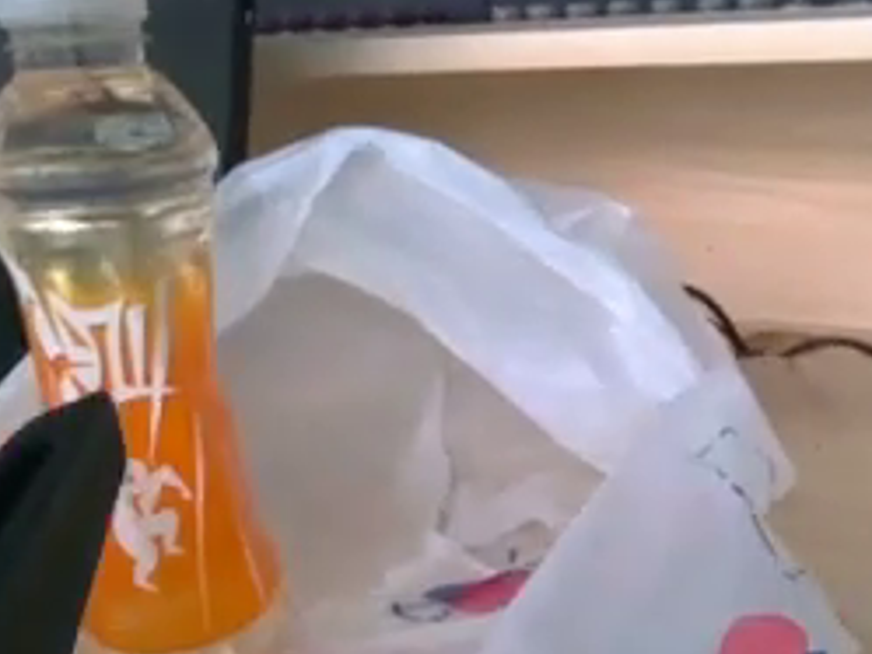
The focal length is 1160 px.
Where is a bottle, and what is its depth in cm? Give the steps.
Pixel: (96, 155)
Edges: (21, 303), (209, 261)
Size in pixels = √((209 - 21)² + (303 - 261)²) = 193 px
True size ≈ 5.2 cm
Depth = focal length · true size / size in pixels = 1160 · 5.2 / 193 = 31.3 cm
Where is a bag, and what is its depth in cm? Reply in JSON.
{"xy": [572, 652], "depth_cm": 30.4}
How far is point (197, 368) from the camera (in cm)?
33.9
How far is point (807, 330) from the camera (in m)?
0.67
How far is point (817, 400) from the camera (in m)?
0.57
